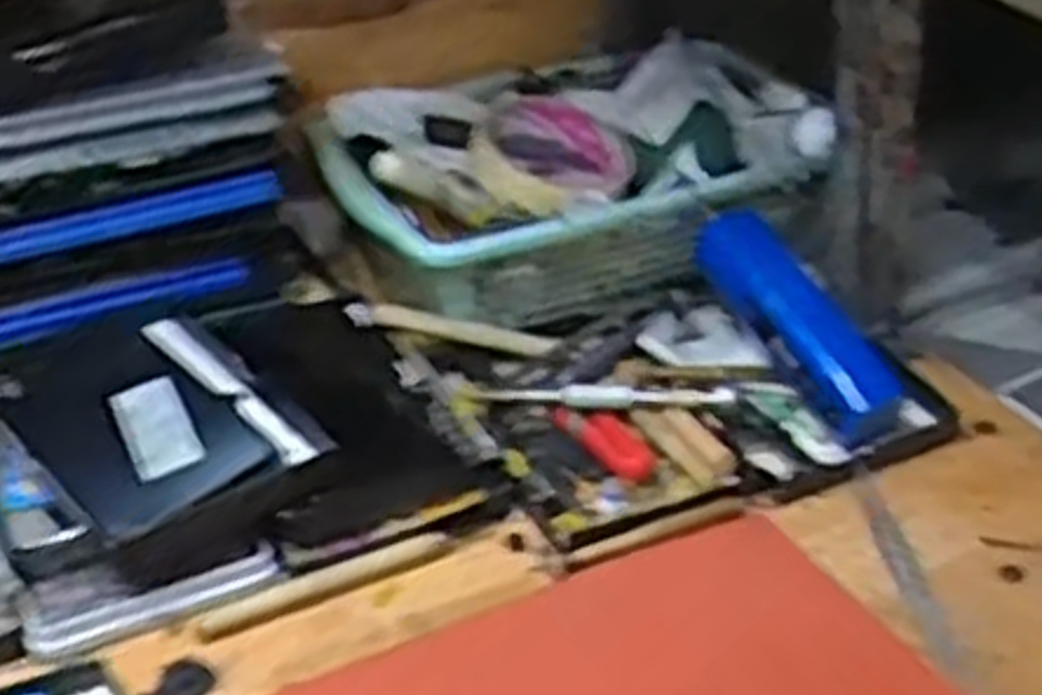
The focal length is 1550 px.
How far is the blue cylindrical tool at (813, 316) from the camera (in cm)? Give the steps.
Edges: (709, 217), (892, 432)
Physical size parallel to the image plane: about 13.4 cm
Apparent size = sqrt((892 - 709)^2 + (432 - 217)^2) = 282 px
Depth = focal length * physical size / apparent size = 1550 * 13.4 / 282 = 73.7 cm
